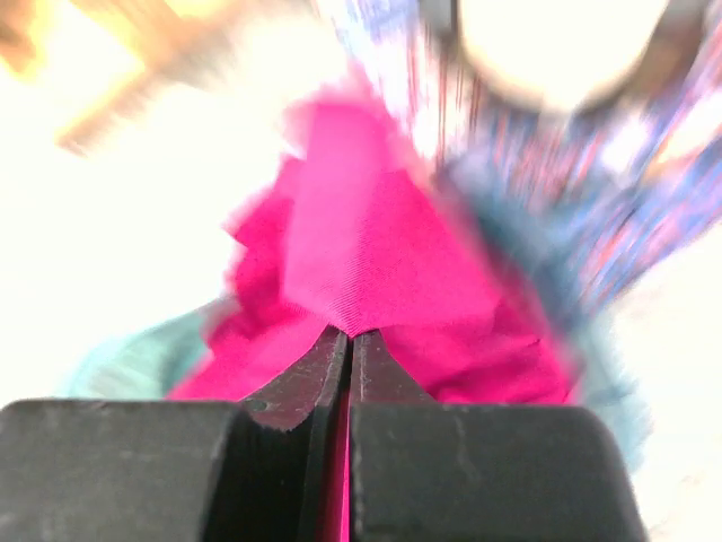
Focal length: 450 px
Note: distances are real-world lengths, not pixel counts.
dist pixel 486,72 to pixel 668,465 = 354 millimeters
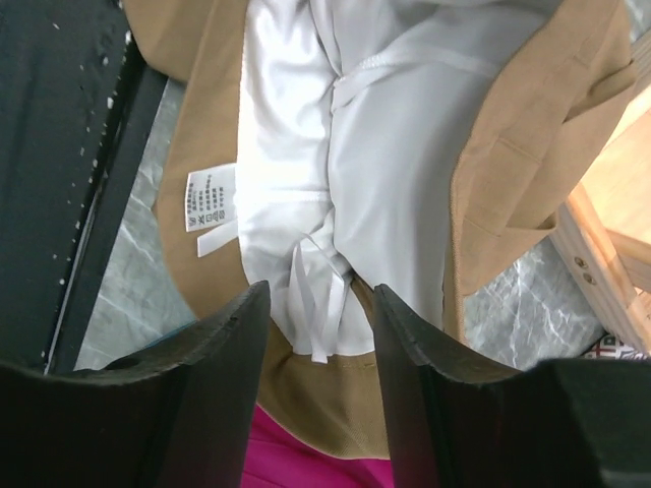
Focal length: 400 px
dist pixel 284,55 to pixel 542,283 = 313 millimeters
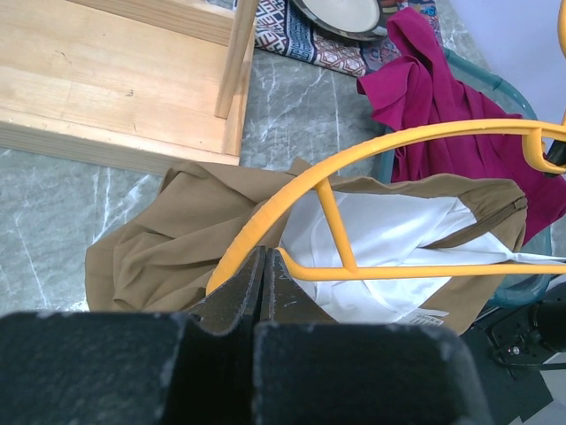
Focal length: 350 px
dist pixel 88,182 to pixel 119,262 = 107 millimeters
